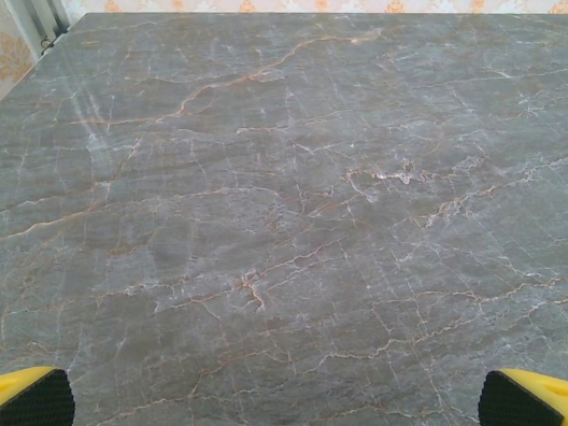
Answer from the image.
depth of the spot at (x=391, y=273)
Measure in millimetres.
201 mm.
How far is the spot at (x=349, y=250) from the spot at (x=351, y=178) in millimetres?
53 mm.
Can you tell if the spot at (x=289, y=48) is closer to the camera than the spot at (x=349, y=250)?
No.
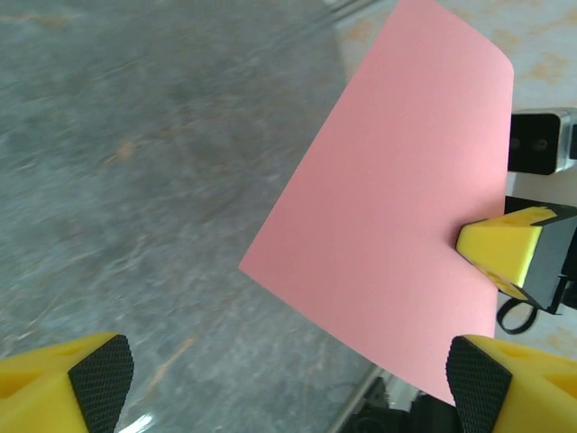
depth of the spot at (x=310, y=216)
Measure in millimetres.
183 mm.
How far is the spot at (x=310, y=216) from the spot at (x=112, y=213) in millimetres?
165 mm.
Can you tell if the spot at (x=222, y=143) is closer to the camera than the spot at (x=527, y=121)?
No.
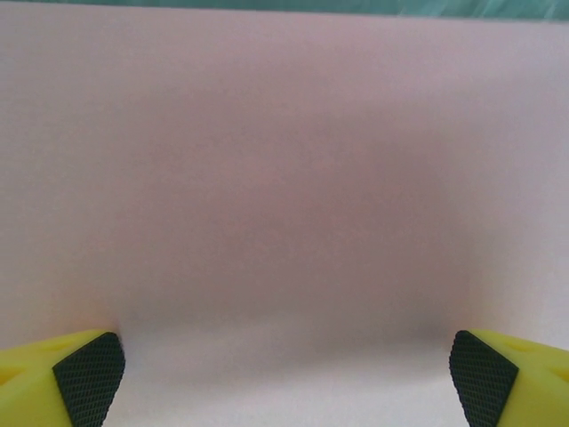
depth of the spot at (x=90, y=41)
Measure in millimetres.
75 mm.
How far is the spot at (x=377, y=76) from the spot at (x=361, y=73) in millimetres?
4 mm.
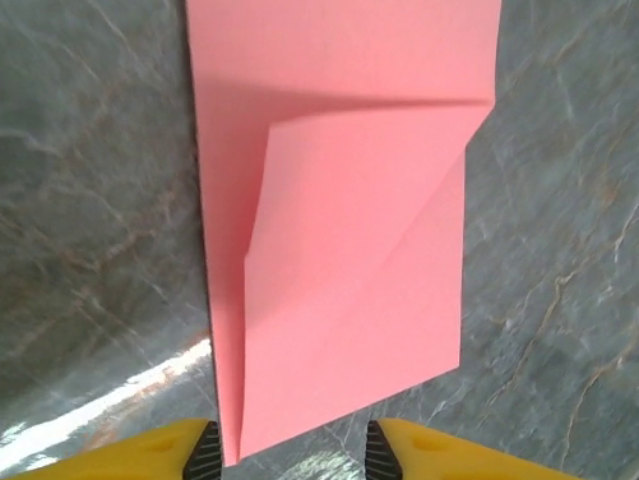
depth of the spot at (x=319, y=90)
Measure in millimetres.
132 mm.
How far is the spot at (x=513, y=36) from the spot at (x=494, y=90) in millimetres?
20 mm.
